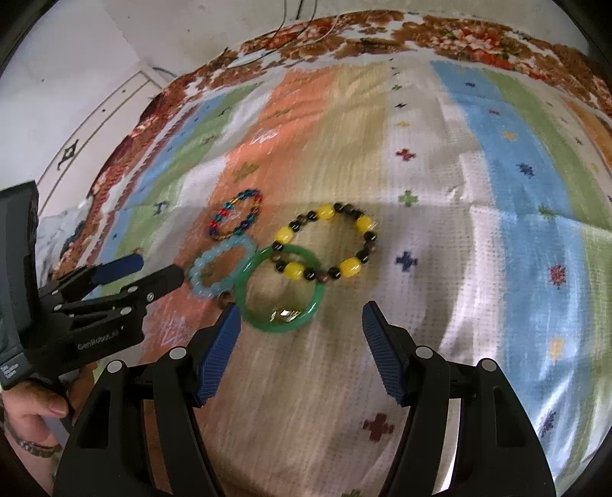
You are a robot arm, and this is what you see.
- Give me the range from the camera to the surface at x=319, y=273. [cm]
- about 16.3 cm
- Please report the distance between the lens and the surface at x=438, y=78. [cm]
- about 27.0 cm
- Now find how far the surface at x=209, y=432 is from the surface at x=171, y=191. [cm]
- about 32.8 cm
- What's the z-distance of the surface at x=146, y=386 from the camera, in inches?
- about 2.3 in
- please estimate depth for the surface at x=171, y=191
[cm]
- about 31.7 cm
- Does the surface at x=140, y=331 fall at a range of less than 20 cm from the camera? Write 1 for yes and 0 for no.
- 1
